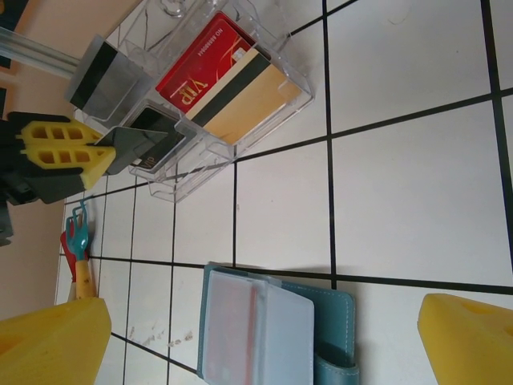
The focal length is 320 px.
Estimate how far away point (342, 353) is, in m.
0.195
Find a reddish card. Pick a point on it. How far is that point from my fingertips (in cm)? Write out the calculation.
Where the fingertips would meet: at (263, 312), depth ≈ 9.3 cm
Reddish card: at (221, 43), depth ≈ 23.0 cm
Ahead = object depth - fingertip depth = 23.0 - 9.3 = 13.7 cm
Right of the fingertips ≈ -2.7 cm
Down from the fingertips ≈ -14.5 cm
Straight-line distance = sqrt(ahead^2 + right^2 + down^2) = sqrt(13.7^2 + (-2.7)^2 + (-14.5)^2) = 20.1 cm
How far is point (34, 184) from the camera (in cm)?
22.0
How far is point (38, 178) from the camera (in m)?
0.216
